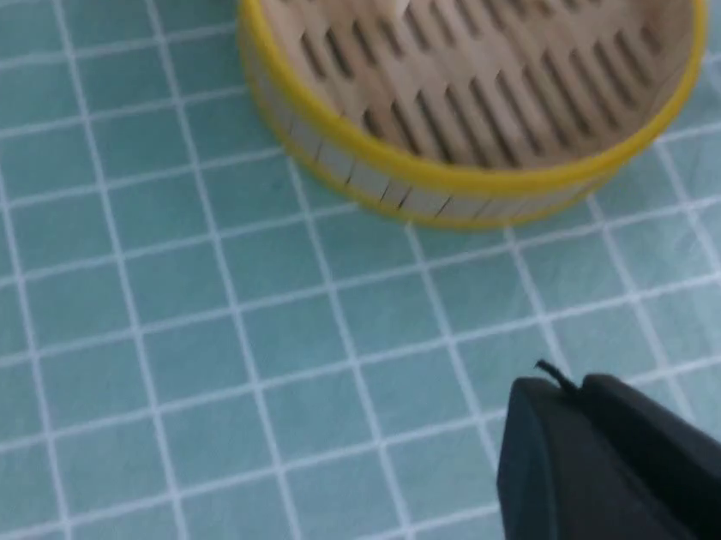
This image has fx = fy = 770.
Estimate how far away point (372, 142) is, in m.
0.353
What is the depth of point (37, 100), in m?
0.413
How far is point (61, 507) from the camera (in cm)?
34.9
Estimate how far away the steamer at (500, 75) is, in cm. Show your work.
Physical span ≈ 21.6 cm
Edges: (245, 75), (697, 75)
Span in pixels = 697 - 245 = 452 px
Depth = focal length · physical span / span in pixels = 770 · 21.6 / 452 = 36.8 cm
